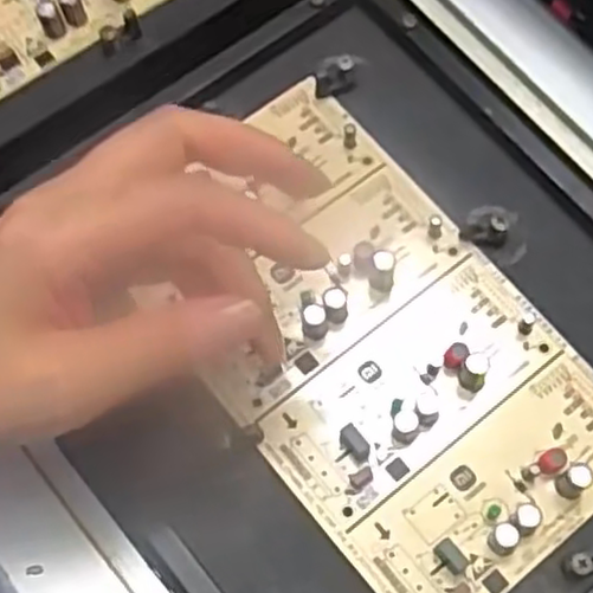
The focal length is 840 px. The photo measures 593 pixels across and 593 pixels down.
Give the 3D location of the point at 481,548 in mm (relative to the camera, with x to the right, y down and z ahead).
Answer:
(70, 96, 308)

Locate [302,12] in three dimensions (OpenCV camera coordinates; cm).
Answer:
(0.3, -12.7, 39.5)

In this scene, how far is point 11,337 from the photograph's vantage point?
235 mm

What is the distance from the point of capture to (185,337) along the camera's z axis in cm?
24.7

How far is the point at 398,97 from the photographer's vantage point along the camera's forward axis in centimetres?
38.9

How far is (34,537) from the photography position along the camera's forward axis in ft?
1.015

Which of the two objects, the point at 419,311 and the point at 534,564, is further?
the point at 419,311

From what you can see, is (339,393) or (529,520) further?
(339,393)

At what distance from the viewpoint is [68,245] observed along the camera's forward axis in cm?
23.3

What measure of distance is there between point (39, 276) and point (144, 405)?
102 mm

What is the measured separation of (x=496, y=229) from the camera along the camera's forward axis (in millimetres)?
350

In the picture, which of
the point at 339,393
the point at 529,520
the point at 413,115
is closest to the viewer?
the point at 529,520

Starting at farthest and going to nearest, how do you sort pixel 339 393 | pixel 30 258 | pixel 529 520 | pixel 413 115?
1. pixel 413 115
2. pixel 339 393
3. pixel 529 520
4. pixel 30 258

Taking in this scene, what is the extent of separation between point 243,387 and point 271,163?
0.350 feet

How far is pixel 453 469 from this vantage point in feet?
1.056

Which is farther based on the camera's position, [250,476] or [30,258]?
[250,476]

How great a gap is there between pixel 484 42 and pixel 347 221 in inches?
4.24

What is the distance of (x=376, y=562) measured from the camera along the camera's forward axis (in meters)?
0.309

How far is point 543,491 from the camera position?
0.315 meters

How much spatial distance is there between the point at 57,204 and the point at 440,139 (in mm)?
198

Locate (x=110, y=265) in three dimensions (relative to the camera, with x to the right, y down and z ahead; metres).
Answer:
(-0.050, -0.008, 0.238)

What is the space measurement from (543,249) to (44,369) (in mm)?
217

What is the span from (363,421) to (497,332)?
0.222 feet
